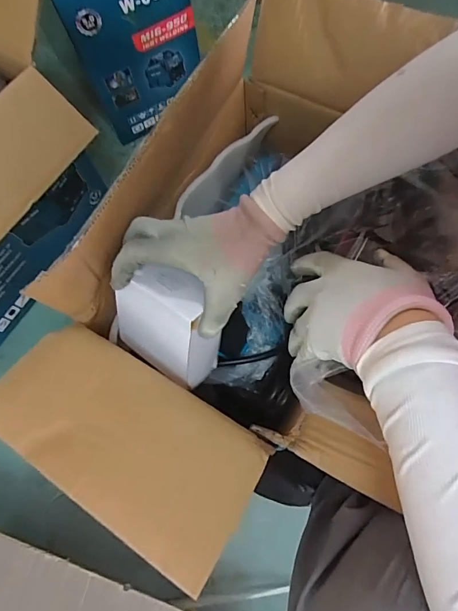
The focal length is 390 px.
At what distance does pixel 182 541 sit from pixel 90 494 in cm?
7.7

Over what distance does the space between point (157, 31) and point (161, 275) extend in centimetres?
60.7

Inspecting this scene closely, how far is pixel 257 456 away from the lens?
34.5cm

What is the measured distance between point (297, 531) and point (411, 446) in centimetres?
53.4

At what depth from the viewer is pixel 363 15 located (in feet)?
1.23

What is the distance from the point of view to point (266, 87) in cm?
48.8

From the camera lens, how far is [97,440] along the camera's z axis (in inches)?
13.20

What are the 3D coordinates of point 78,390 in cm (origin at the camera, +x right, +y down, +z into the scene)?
(-12.9, 7.0, 35.0)

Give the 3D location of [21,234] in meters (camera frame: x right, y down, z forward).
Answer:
(-0.357, -0.129, 0.674)

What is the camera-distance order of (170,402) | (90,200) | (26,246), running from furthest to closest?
(90,200) > (26,246) > (170,402)

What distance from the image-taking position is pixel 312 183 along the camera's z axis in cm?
31.8

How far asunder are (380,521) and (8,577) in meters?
0.49

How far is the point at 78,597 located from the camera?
52.7 cm

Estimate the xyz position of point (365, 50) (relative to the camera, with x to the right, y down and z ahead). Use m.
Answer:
(0.153, -0.285, 0.398)

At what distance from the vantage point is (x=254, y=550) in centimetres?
65.4

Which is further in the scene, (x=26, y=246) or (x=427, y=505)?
(x=26, y=246)

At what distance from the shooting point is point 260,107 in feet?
1.73

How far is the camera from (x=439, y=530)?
0.665ft

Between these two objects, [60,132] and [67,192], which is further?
[67,192]

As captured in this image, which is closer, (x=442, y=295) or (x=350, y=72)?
(x=442, y=295)

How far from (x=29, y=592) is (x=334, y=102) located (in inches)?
28.44

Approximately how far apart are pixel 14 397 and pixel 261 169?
1.355ft

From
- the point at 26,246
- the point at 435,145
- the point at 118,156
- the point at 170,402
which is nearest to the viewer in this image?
the point at 435,145
